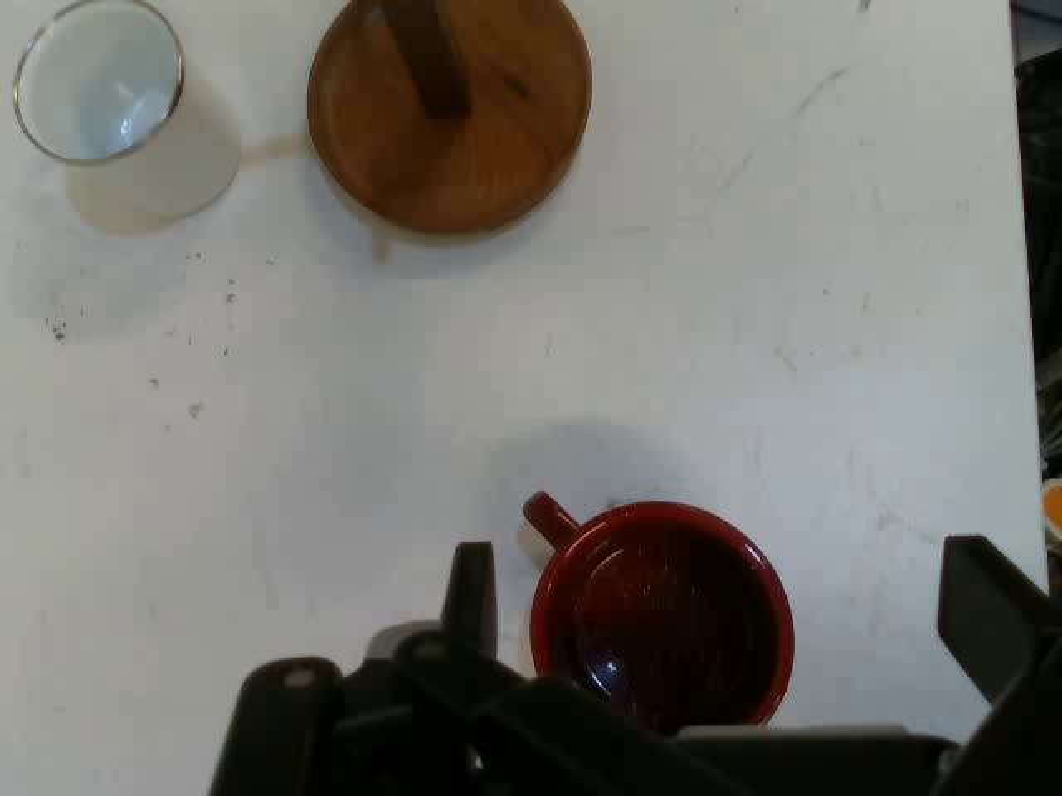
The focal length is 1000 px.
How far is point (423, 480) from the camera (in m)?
0.499
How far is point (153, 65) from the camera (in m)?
0.523
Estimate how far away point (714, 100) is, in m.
0.519
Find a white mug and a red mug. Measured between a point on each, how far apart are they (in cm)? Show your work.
White mug: pixel (116, 108), depth ≈ 53.9 cm
Red mug: pixel (662, 614), depth ≈ 45.5 cm
Offset across the image ≈ 37.7 cm
Depth offset = 53.9 - 45.5 = 8.4 cm
Distance = sqrt(offset across the image^2 + depth offset^2) = sqrt(37.7^2 + 8.4^2) = 38.6 cm
